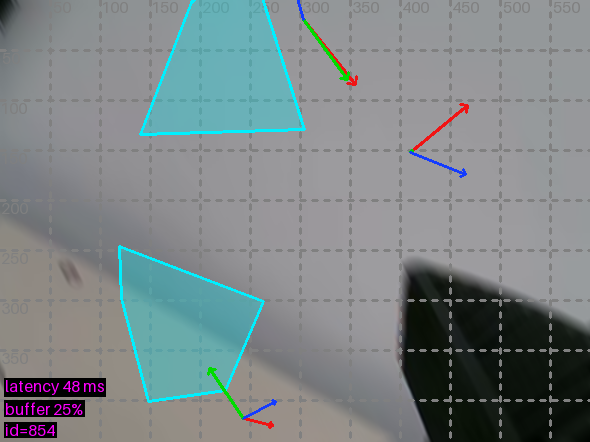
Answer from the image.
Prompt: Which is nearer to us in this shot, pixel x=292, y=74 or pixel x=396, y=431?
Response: pixel x=292, y=74

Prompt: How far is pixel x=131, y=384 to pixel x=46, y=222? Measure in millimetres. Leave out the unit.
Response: 163

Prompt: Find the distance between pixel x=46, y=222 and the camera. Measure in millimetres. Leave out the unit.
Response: 582

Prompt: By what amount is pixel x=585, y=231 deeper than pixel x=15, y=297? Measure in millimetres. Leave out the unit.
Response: 134

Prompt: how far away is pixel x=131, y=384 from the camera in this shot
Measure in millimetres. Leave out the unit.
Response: 500

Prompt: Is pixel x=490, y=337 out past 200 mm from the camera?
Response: No

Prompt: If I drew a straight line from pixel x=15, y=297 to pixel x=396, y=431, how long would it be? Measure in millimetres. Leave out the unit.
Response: 410

